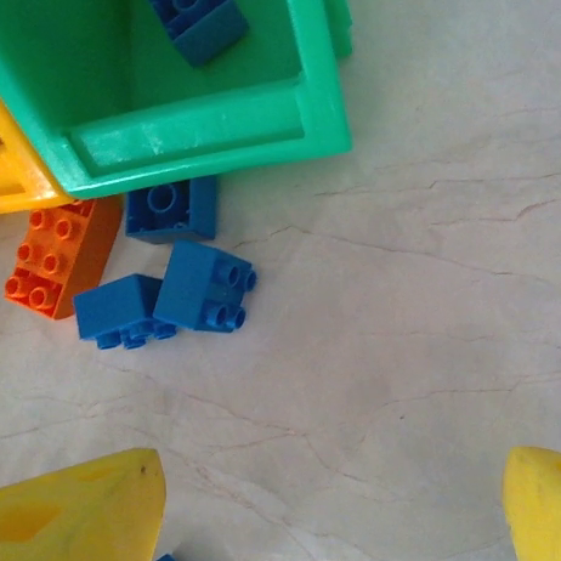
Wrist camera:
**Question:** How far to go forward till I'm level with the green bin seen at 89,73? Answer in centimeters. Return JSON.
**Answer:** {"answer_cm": 15.2}

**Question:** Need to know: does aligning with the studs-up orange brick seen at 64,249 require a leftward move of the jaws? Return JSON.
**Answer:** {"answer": true}

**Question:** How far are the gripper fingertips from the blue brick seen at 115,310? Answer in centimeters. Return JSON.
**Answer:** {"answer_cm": 12.7}

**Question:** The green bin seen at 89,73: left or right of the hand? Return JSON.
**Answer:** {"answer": "left"}

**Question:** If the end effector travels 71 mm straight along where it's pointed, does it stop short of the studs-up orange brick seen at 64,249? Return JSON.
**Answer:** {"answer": true}

